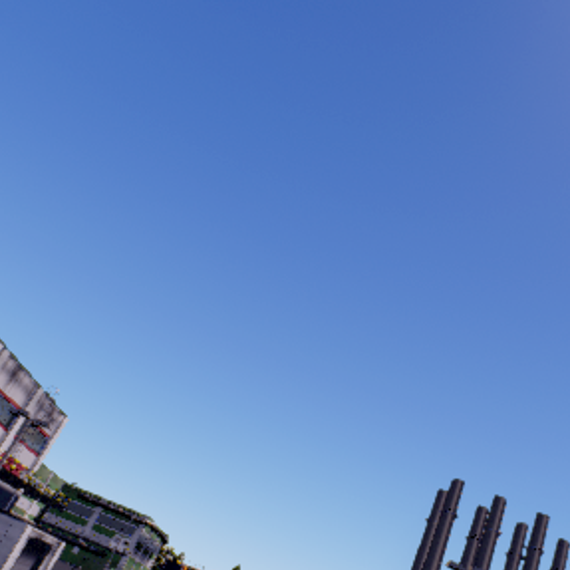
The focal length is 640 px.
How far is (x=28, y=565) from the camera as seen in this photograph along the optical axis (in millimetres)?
46181

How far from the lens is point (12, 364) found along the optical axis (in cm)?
5051

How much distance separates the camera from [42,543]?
4729cm

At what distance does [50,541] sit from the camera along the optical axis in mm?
47508
